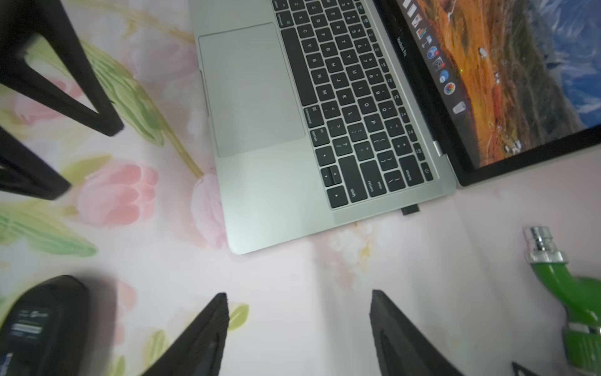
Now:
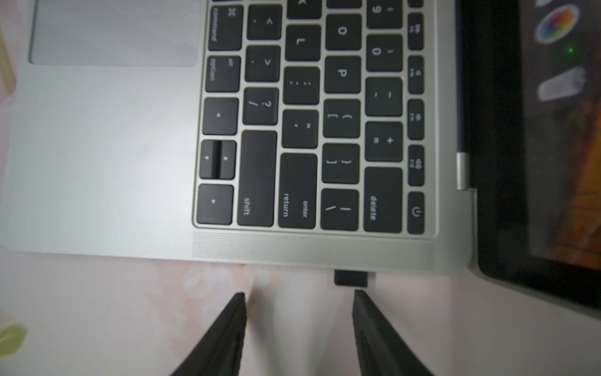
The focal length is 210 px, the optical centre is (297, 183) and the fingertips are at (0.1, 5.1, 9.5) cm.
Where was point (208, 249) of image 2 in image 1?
[342, 219]
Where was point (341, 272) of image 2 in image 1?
[405, 208]
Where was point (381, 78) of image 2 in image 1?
[390, 120]
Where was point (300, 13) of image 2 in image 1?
[345, 102]
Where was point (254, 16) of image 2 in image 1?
[325, 108]
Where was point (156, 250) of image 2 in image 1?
[316, 228]
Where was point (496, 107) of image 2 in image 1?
[440, 119]
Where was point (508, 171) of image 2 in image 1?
[455, 142]
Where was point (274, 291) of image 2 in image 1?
[375, 233]
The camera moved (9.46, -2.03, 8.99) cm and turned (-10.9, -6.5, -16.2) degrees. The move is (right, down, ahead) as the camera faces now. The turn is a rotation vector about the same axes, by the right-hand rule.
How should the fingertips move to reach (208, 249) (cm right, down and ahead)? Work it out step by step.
In image 1: (342, 219)
Lens distortion: small
With the camera's turn undone = (342, 219) rotated by (10.9, 6.5, 16.2) degrees = (360, 194)
Disparity in x = 360 − 208 = 152 px
Pixels from centre = 360 − 297 = 63 px
Depth = (focal length × move right − pixels from centre × move ahead) ÷ disparity = (210 × 9.46 − 63 × 8.99) ÷ 152 = (1986.6 − 566.37) ÷ 152 = 1420.23 ÷ 152 = 9.3 cm
Right of the camera ≈ -4.0 cm
Down from the camera ≈ 2.7 cm
From the fingertips = (right, down, depth) − fingertips = (-4.0, 2.7, 9.3) − (0.1, 5.1, 9.5) = (-4.1, -2.4, -0.2) cm
Would the fingertips close on that exact spot? no
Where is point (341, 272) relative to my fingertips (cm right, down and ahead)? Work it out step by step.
In image 1: (405, 208)
Lens distortion: small
With the camera's turn undone = (405, 208) rotated by (10.9, 6.5, 16.2) degrees = (428, 203)
Disparity in x = 428 − 341 = 87 px
Pixels from centre = 428 − 297 = 131 px
Depth = (focal length × move right − pixels from centre × move ahead) ÷ disparity = (210 × 9.46 − 131 × 8.99) ÷ 87 = (1986.6 − 1177.69) ÷ 87 = 808.91 ÷ 87 = 9.3 cm
Right of the camera ≈ 1.9 cm
Down from the camera ≈ 3.7 cm
From the fingertips = (right, down, depth) − fingertips = (1.9, 3.7, 9.3) − (0.1, 5.1, 9.5) = (1.8, -1.4, -0.2) cm
Would the fingertips close on that exact spot? maybe
